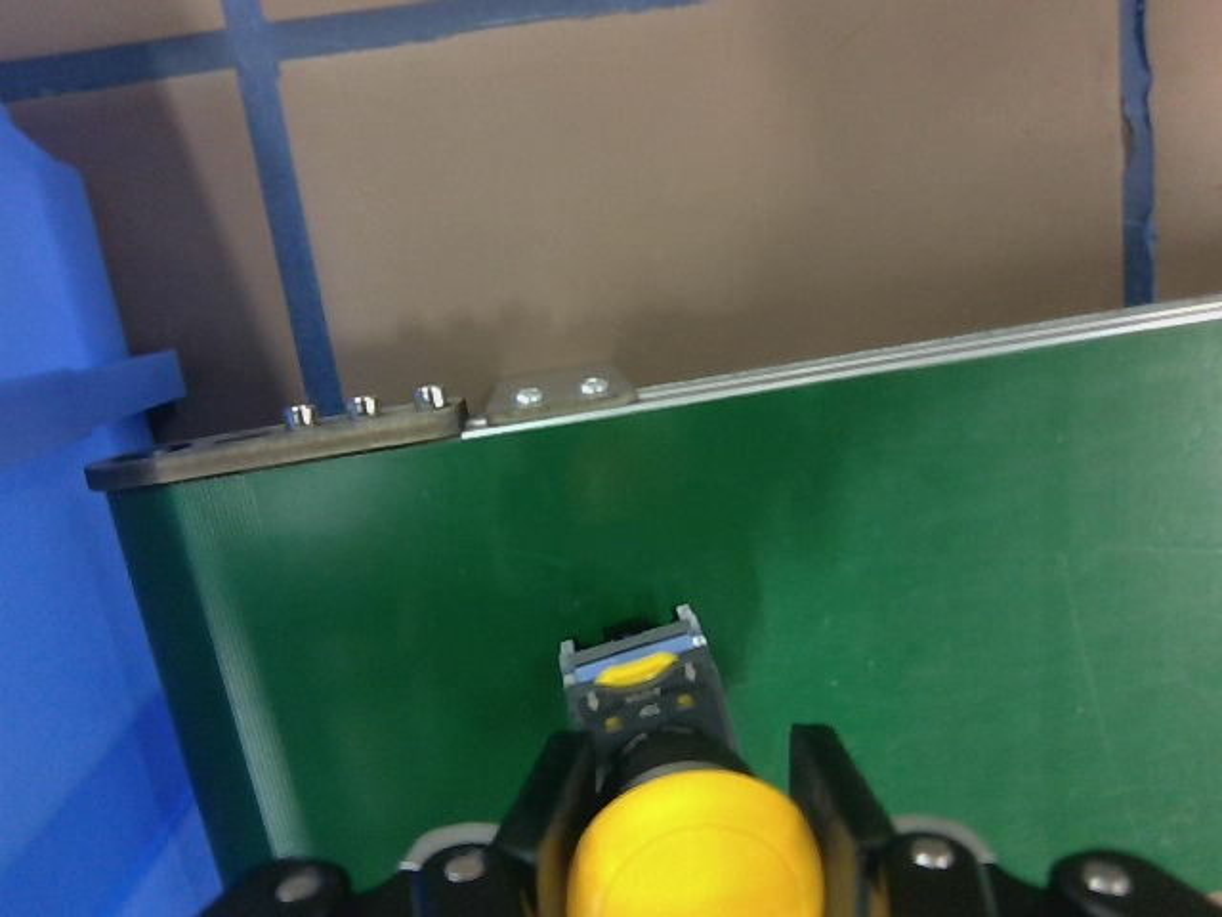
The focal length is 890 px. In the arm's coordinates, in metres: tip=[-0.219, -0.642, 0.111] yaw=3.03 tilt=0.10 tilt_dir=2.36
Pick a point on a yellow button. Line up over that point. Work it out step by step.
Yellow button: at (697, 841)
Going straight down, the gripper lands at: (657, 680)
Error right in the picture: about -0.003 m
Error up in the picture: about 0.011 m, after correcting for the viewing angle (in raw pixels, the point is below the landing spot)
Picture right, in the arm's axes = (cos(yaw), sin(yaw)) = (cos(3.03), sin(3.03)) = (-0.994, 0.111)
Picture up, in the arm's axes = (-sin(yaw), cos(yaw)) = (-0.111, -0.994)
Move = error right * picture right + error up * picture up = -0.003 * (-0.994, 0.111) + 0.011 * (-0.111, -0.994) = (0.002, -0.011) m
Goal = tip + move = (-0.219, -0.642) + (0.002, -0.011) = (-0.217, -0.653) m
Distance to move = sqrt(0.002^2 + (-0.011)^2) = 0.011 m
Lined up before moving (within 0.02 m)? 0.011 < 0.02, so yes
